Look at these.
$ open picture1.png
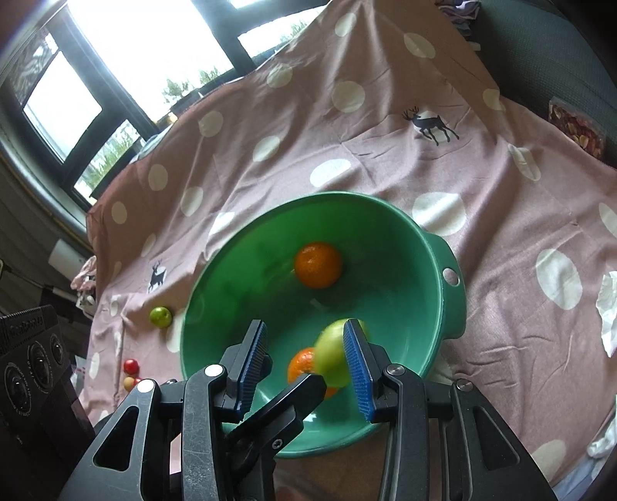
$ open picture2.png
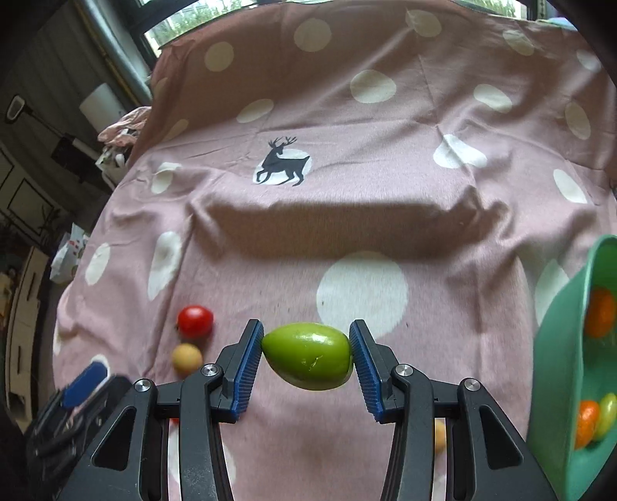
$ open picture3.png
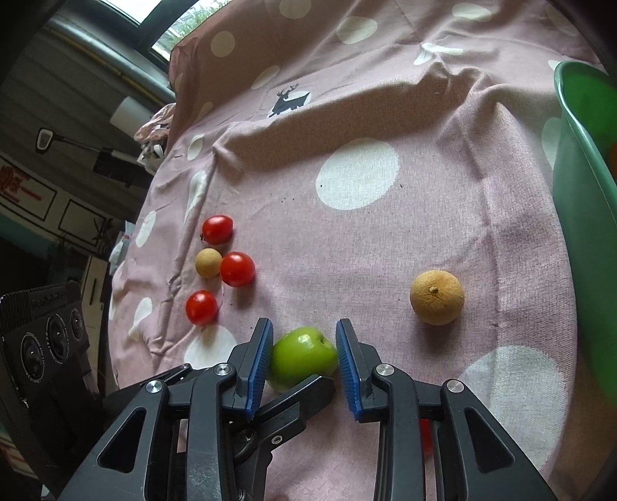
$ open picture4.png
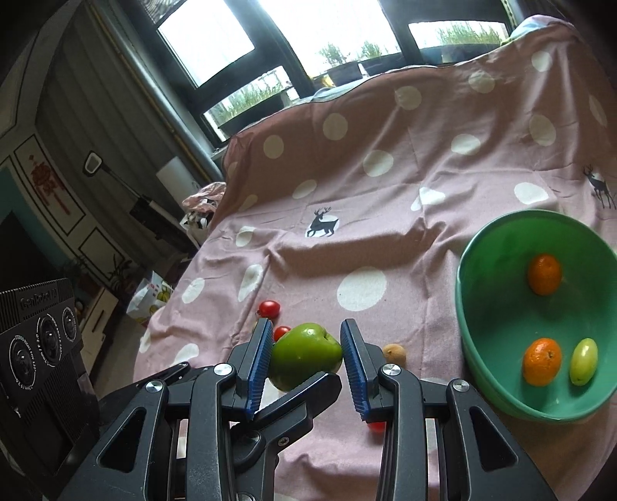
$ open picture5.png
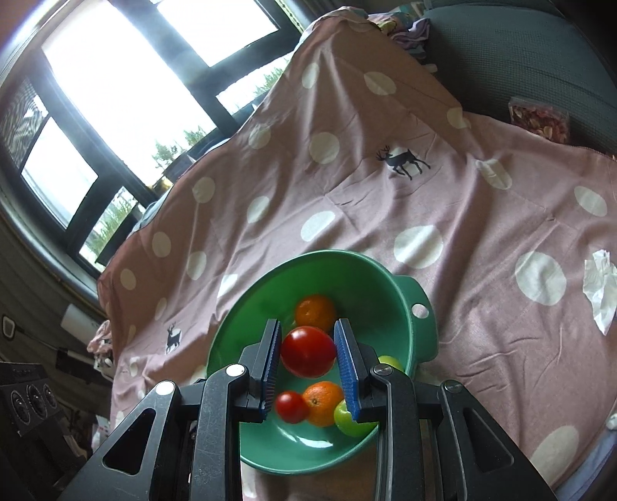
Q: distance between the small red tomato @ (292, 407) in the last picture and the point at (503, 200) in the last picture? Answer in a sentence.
It's about 14.0 inches.
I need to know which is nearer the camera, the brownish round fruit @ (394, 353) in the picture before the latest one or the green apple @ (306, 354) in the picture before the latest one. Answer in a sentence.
The green apple is closest.
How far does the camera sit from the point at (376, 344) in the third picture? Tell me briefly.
Around 4.7 inches.
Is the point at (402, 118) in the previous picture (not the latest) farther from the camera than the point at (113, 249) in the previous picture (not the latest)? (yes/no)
no
